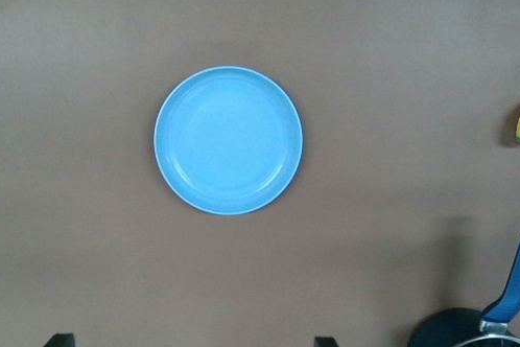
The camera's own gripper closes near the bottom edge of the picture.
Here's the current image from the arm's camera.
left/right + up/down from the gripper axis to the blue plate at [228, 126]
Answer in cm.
Move the gripper 1.9 centimeters right and 11.2 centimeters up.
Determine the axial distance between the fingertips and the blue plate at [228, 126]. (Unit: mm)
400 millimeters in the pointing direction.
